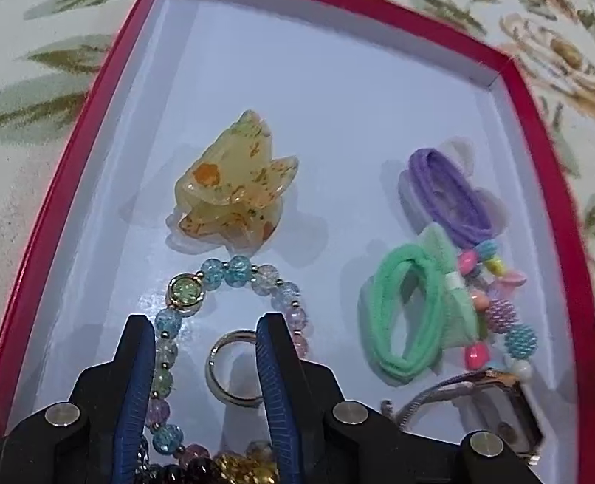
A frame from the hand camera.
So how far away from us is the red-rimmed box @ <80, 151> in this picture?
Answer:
I'd estimate 0.129 meters.
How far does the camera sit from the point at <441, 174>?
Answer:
About 0.190 meters from the camera.
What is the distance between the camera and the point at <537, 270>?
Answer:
Roughly 0.204 meters.
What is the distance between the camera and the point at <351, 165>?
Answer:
I'd estimate 0.192 meters.
